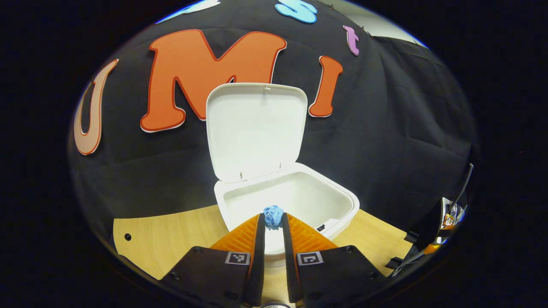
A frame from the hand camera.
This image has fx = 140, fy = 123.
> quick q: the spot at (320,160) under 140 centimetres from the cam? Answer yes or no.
yes
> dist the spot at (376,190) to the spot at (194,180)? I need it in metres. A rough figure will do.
0.80 metres
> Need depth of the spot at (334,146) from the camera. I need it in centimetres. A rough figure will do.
65 centimetres
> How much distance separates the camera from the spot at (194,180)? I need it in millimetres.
383 millimetres
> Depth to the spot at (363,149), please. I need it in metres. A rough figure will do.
0.57 metres
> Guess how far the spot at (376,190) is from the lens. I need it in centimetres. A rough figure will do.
53 centimetres
